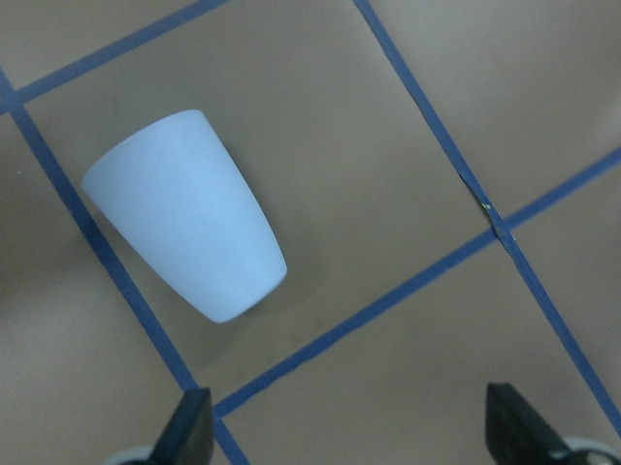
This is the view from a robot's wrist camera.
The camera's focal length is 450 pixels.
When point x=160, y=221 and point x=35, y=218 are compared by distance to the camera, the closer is point x=160, y=221.
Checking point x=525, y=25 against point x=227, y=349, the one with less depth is point x=227, y=349.
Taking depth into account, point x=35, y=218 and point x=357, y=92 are 9.0 in apart.
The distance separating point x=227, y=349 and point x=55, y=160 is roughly 6.4 in.
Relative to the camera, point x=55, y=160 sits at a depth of 11.3 in.
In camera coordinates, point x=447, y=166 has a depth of 13.0 in.
